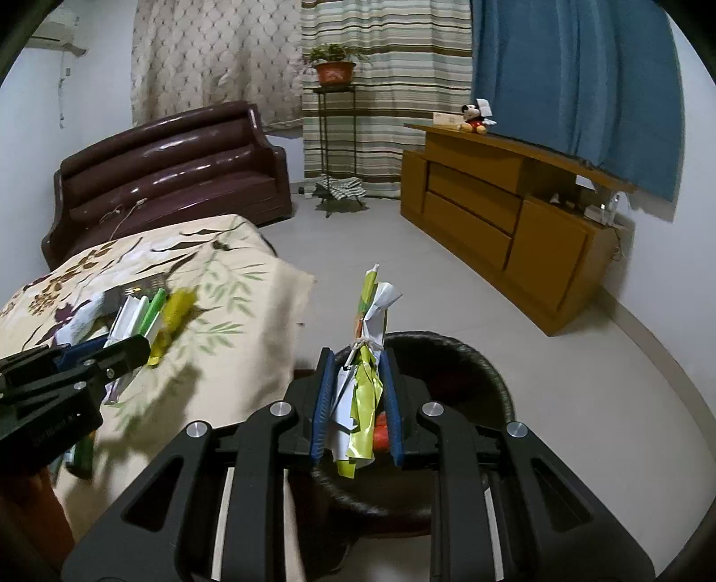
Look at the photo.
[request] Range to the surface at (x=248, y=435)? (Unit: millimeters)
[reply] approx. 63 millimetres
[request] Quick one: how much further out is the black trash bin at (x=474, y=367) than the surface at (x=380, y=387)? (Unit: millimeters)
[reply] approx. 216 millimetres
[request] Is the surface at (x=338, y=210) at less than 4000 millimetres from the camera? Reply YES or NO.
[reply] YES
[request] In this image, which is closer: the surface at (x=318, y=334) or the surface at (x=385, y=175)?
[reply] the surface at (x=318, y=334)
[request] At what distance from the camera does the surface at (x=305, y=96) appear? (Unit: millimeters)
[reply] approx. 1929 millimetres
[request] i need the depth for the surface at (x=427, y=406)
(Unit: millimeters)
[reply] approx. 77 millimetres
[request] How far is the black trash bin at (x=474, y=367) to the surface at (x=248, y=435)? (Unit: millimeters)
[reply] approx. 319 millimetres
